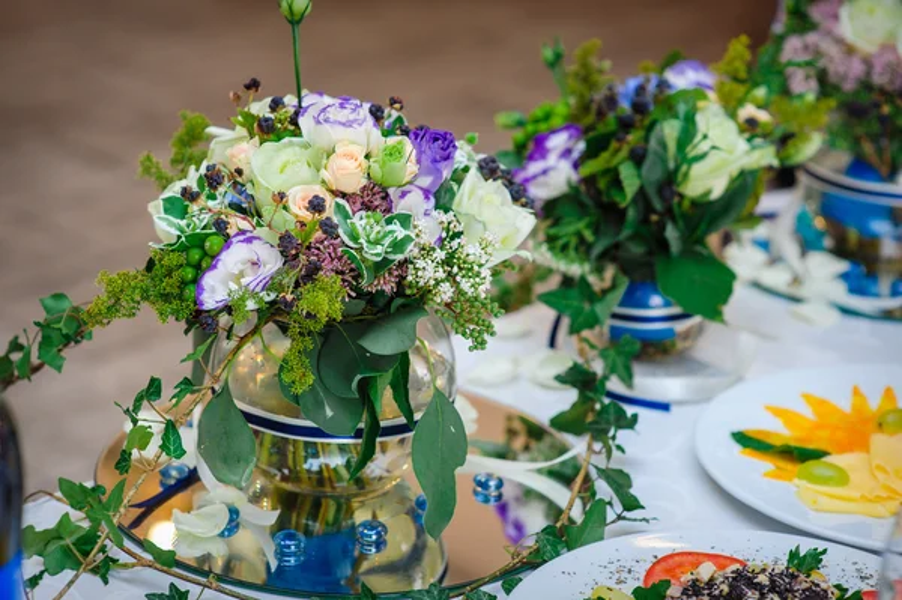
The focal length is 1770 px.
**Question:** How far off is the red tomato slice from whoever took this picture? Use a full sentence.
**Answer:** Seen from the camera, the red tomato slice lies at a depth of 1.2 m.

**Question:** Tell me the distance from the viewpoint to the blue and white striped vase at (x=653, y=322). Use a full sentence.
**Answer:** The z-distance from the camera to the blue and white striped vase at (x=653, y=322) is 1.6 m.

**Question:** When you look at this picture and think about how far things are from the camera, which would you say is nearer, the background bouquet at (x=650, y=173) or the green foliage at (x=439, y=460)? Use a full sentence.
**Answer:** Of the green foliage at (x=439, y=460) and the background bouquet at (x=650, y=173), the one nearer the lens is the green foliage.

